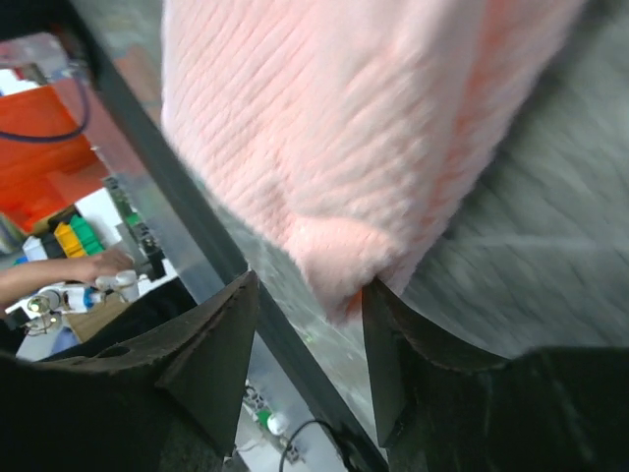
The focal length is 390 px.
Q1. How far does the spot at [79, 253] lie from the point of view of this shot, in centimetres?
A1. That's 203 cm.

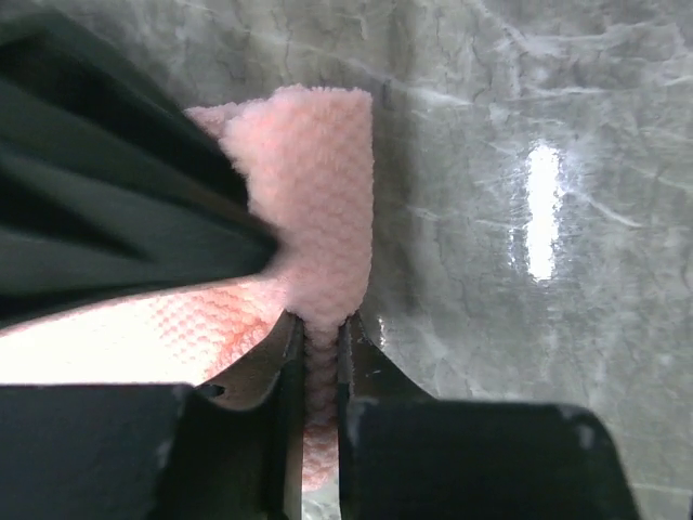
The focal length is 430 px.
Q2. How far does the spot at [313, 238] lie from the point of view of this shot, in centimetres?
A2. That's 12 cm.

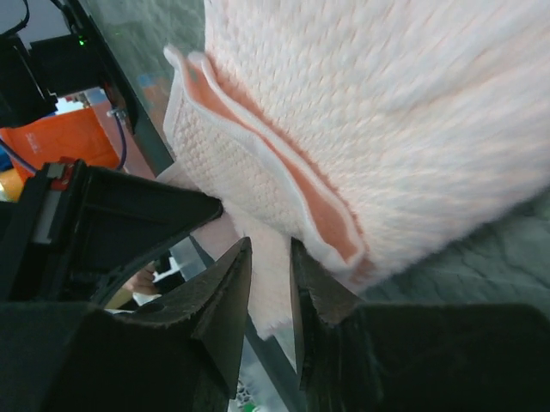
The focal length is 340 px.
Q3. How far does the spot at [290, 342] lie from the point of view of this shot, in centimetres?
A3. That's 27 cm.

